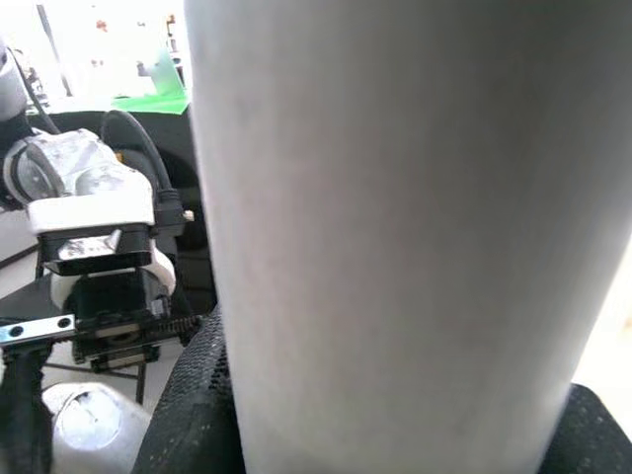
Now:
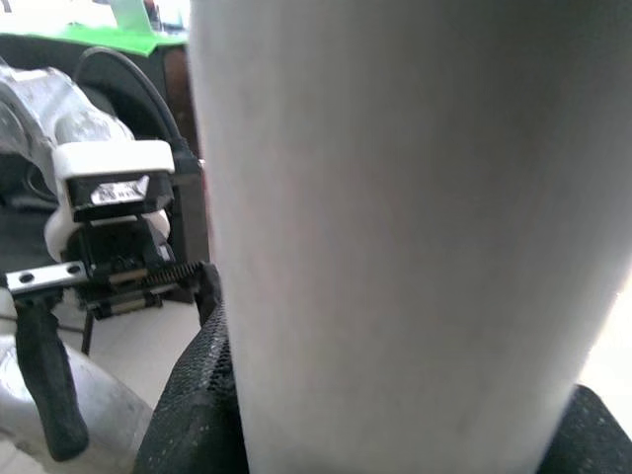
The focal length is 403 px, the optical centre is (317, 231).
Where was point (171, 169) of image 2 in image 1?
[150, 221]
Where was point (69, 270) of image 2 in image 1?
[60, 323]
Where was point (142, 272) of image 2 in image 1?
[132, 326]
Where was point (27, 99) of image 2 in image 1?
[53, 158]
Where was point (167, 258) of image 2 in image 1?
[160, 312]
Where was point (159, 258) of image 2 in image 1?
[148, 313]
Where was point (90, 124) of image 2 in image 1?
[108, 178]
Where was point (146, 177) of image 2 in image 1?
[118, 231]
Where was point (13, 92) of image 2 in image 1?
[42, 152]
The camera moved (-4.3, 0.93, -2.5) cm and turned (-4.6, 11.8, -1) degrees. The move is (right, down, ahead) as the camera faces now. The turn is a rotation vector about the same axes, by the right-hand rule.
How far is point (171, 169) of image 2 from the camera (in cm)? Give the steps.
Same point in image 1: (150, 221)
Lens distortion: small
With the camera's turn undone = (150, 221) rotated by (4.6, -11.8, 1) degrees = (41, 181)
Shift in x = 41 − 171 = -130 px
Pixels from centre = 41 − 317 = -276 px
Depth = (focal length × move right − pixels from centre × move ahead) / shift = (403 × (-4.3) − (-276) × (-2.5)) / (-130) = (-1732.9 − 690) / (-130) = -2422.9 / (-130) = 18.6 cm
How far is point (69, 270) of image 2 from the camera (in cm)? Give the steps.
Same point in image 1: (60, 323)
Lens distortion: small
With the camera's turn undone = (60, 323) rotated by (4.6, -11.8, 1) degrees = (-72, 297)
Shift in x = -72 − 69 = -141 px
Pixels from centre = -72 − 317 = -389 px
Depth = (focal length × move right − pixels from centre × move ahead) / shift = (403 × (-4.3) − (-389) × (-2.5)) / (-141) = (-1732.9 − 972.5) / (-141) = -2705.4 / (-141) = 19.2 cm
